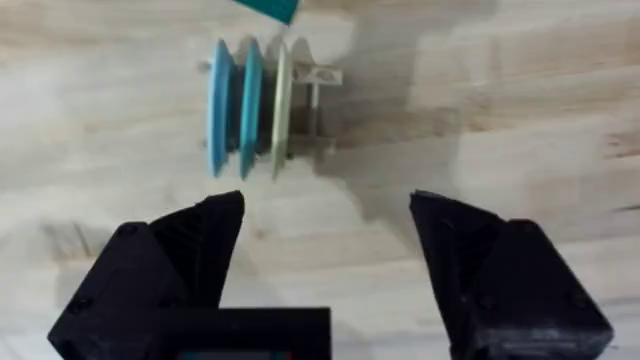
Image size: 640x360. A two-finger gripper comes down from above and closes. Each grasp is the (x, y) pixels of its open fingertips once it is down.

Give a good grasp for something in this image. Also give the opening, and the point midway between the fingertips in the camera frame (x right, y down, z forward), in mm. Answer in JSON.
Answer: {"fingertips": [[206, 108], [247, 111]], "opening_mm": 31, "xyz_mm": [-75, -50, 282]}

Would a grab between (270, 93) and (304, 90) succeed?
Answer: Yes

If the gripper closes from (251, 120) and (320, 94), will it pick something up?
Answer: No

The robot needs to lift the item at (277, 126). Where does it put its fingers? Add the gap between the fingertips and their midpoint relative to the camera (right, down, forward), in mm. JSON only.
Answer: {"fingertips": [[266, 113], [303, 117]], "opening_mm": 32, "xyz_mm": [-35, -52, 321]}

